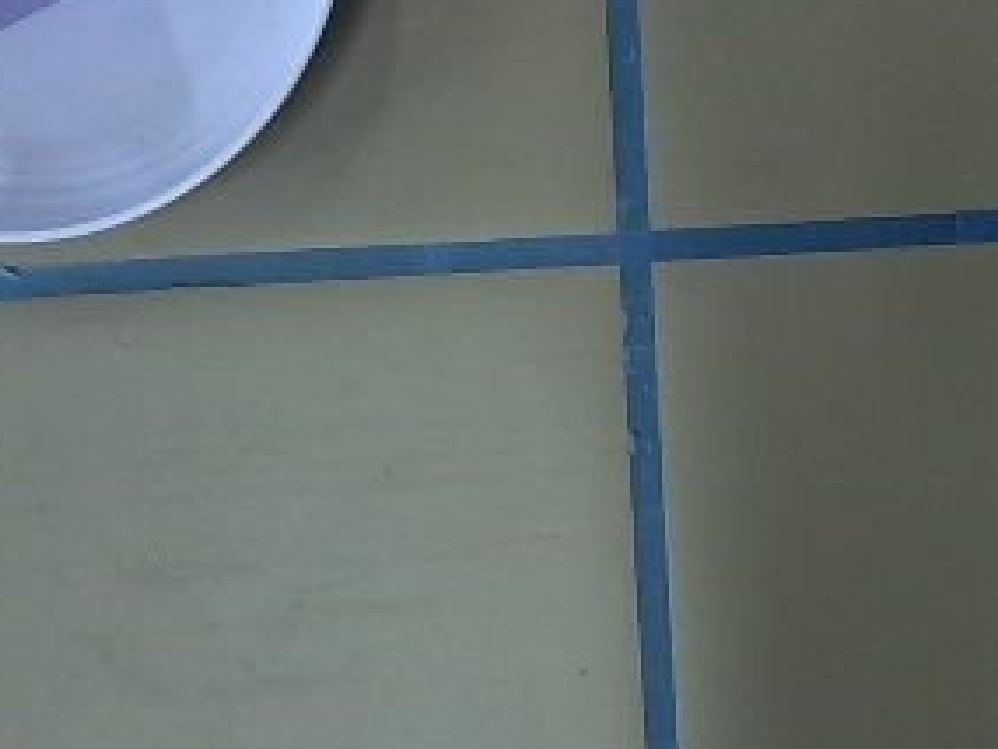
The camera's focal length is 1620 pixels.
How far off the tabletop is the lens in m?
Approx. 0.491 metres.
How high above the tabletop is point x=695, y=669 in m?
Approx. 0.000 metres.
